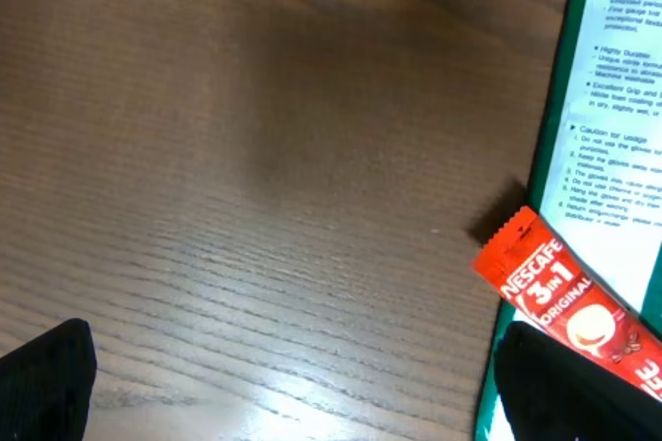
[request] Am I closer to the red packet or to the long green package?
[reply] red packet
